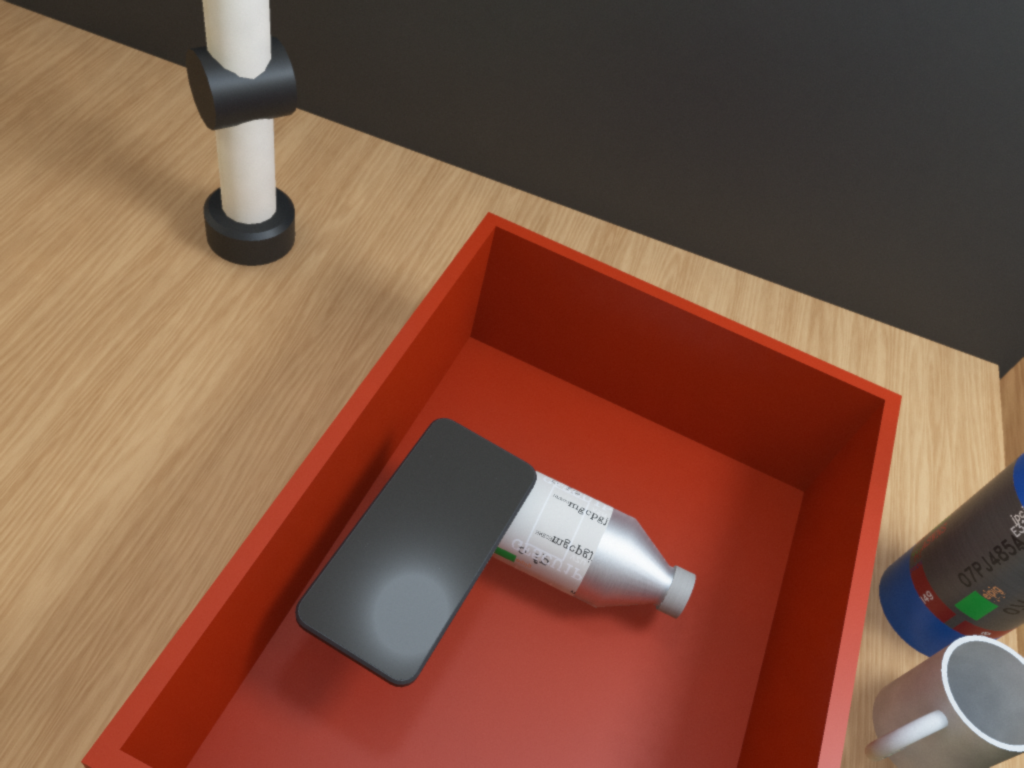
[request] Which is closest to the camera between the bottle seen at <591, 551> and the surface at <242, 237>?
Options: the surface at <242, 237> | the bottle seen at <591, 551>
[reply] the bottle seen at <591, 551>
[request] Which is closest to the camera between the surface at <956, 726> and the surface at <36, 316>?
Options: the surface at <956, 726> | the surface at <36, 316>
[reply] the surface at <956, 726>
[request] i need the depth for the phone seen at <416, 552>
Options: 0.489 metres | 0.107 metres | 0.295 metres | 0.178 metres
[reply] 0.489 metres
